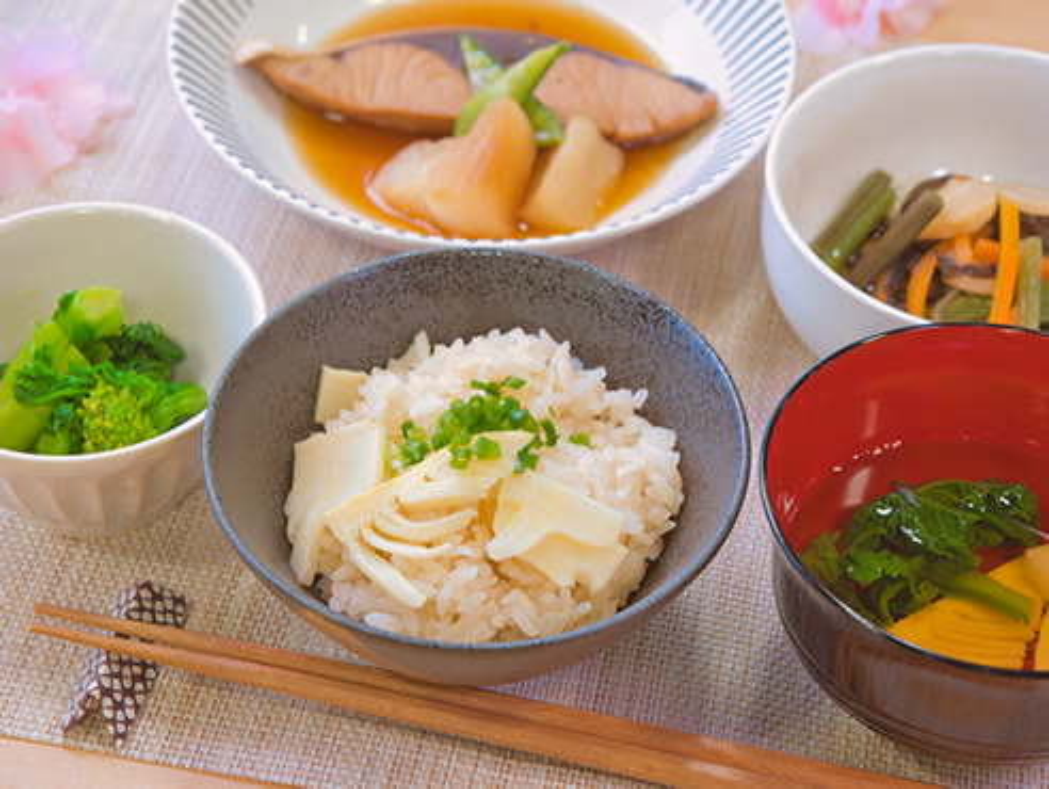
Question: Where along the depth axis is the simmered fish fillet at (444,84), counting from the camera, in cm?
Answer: 50.7 cm.

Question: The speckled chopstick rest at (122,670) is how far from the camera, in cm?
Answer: 37.1 cm.

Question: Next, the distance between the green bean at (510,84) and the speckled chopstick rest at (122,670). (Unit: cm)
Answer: 21.0 cm.

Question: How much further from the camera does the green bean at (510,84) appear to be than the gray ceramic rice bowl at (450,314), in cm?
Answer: 9.0 cm.

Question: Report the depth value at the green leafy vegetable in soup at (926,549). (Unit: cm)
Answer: 35.8 cm.

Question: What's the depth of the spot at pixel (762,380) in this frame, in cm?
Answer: 44.1 cm.

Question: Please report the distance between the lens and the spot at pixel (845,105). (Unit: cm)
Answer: 45.7 cm.

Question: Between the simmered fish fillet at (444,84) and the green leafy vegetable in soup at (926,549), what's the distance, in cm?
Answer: 22.0 cm.

